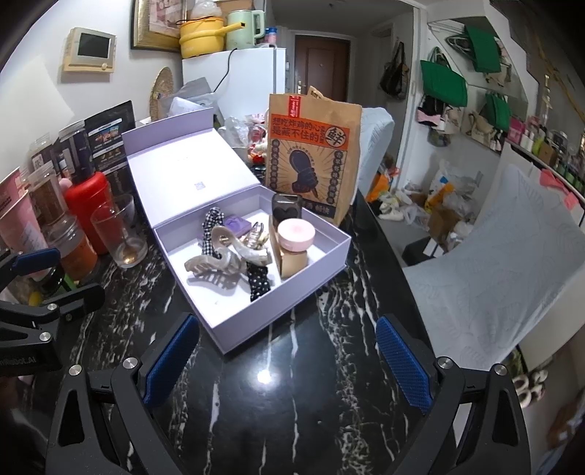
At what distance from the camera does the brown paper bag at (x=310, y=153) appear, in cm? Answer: 35.0
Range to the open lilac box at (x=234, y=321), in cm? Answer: 21.8
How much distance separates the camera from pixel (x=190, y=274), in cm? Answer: 32.3
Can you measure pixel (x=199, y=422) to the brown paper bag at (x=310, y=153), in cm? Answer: 40.6
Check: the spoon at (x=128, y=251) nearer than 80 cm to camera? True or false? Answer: True
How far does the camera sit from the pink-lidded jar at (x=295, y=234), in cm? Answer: 29.3
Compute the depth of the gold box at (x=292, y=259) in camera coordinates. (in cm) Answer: 30.1
